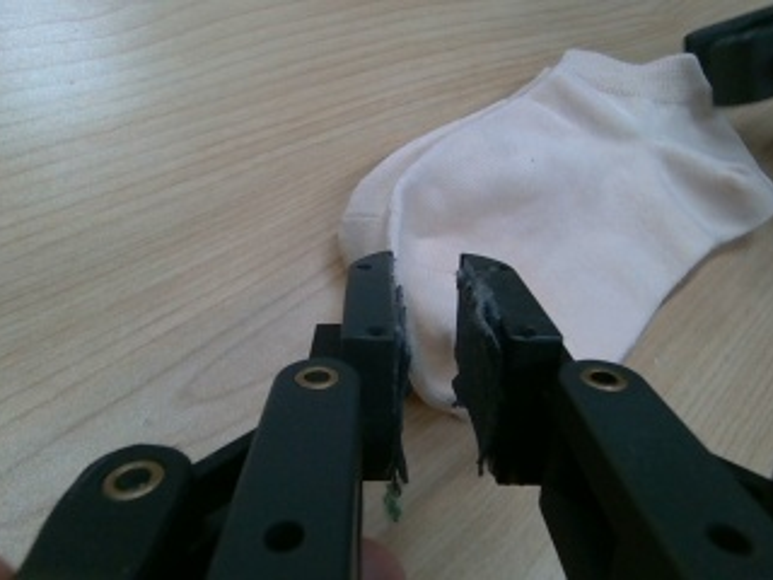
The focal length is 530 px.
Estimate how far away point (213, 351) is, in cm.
11.9
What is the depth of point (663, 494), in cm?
5.1
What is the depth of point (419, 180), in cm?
13.9
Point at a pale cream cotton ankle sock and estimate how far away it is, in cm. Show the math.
Position in the image: (590, 184)
Edges: (490, 109), (629, 346)
Size in the image = √((629 − 490)² + (346 − 109)²) = 275 px
Actual size ≈ 8.9 cm
Distance = focal length × actual size / size in the image = 530 × 8.9 / 275 = 17.2 cm
